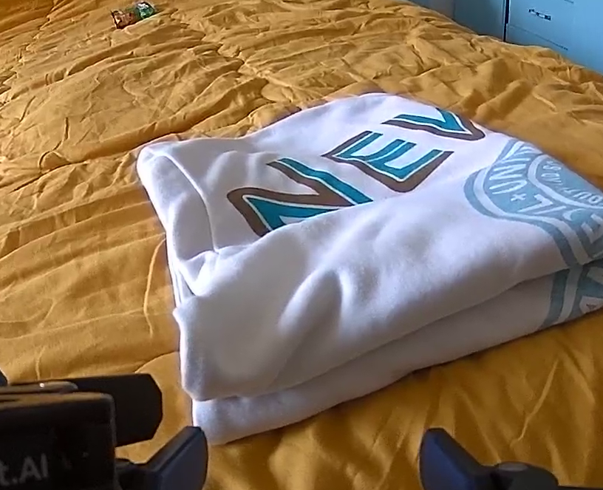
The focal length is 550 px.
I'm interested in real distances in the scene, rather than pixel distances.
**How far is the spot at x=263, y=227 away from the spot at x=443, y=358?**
141 millimetres

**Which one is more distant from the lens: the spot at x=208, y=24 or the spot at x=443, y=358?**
the spot at x=208, y=24

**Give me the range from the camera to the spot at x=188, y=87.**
636 millimetres

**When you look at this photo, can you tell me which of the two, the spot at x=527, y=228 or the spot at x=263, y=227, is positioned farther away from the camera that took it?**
the spot at x=263, y=227

